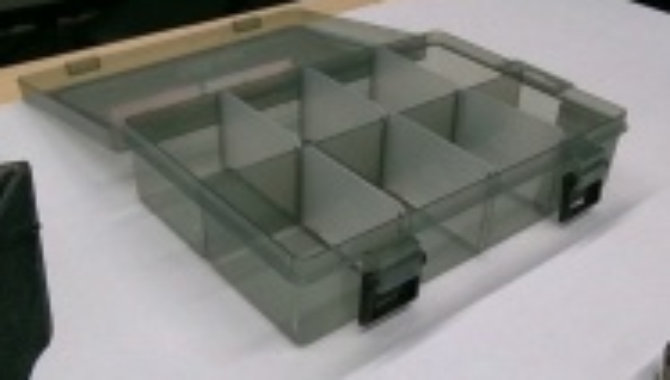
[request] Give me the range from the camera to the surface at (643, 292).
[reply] Its depth is about 12.3 inches.
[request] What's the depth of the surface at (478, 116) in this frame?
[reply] Roughly 14.7 inches.
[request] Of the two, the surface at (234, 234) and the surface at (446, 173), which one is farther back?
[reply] The surface at (446, 173), I'd say.
